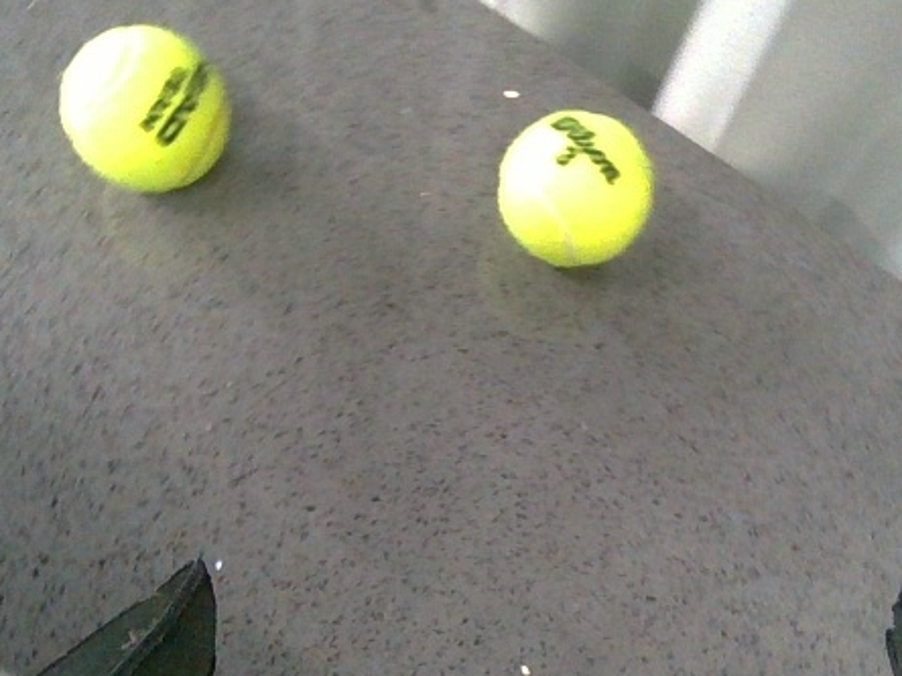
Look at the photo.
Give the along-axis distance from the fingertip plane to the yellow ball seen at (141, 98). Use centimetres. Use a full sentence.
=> The approach-axis offset between the TCP and the yellow ball seen at (141, 98) is 27.1 cm.
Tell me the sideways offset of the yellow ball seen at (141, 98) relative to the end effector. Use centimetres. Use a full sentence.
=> Relative to the jaws, the side-to-side position of the yellow ball seen at (141, 98) is 14.5 cm to the left.
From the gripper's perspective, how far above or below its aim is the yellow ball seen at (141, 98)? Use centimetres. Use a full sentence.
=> The gripper-frame vertical offset from the gripper line to the yellow ball seen at (141, 98) comes out to 1.5 cm up.
